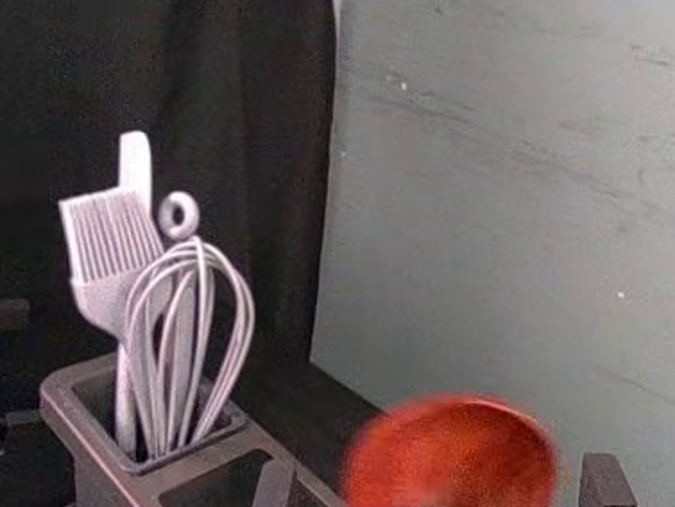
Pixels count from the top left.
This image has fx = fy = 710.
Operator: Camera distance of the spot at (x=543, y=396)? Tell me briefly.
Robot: The spot at (x=543, y=396) is at a depth of 814 millimetres.
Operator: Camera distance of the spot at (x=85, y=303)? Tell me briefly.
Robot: The spot at (x=85, y=303) is at a depth of 270 millimetres.
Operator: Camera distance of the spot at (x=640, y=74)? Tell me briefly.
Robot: The spot at (x=640, y=74) is at a depth of 645 millimetres.
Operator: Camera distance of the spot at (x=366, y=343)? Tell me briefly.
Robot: The spot at (x=366, y=343) is at a depth of 1002 millimetres.
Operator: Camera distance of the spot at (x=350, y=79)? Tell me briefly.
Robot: The spot at (x=350, y=79) is at a depth of 908 millimetres.
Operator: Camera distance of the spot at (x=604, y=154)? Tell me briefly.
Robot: The spot at (x=604, y=154) is at a depth of 690 millimetres.
